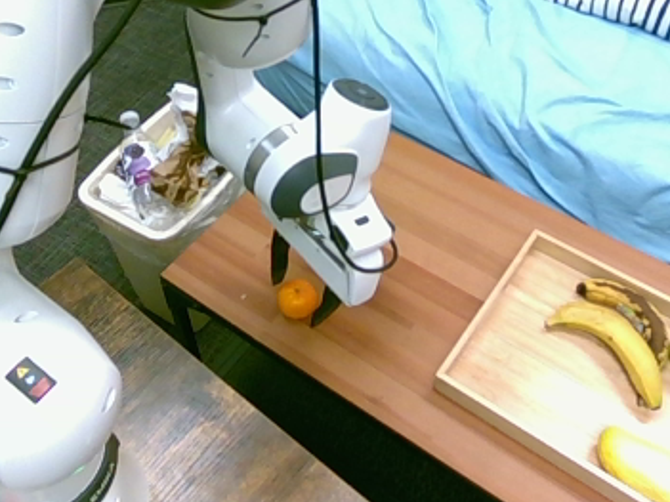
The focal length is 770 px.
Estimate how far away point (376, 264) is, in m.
0.924
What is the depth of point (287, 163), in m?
0.796
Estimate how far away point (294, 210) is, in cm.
80.4
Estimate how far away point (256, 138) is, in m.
0.818
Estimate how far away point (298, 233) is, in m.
0.990
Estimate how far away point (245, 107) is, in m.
0.834
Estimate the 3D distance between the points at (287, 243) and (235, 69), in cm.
42.4
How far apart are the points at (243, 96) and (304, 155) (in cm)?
9.6
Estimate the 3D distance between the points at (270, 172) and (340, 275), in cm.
20.8
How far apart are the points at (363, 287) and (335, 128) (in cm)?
21.8
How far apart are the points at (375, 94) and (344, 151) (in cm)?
8.5
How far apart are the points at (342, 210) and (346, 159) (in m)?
0.104
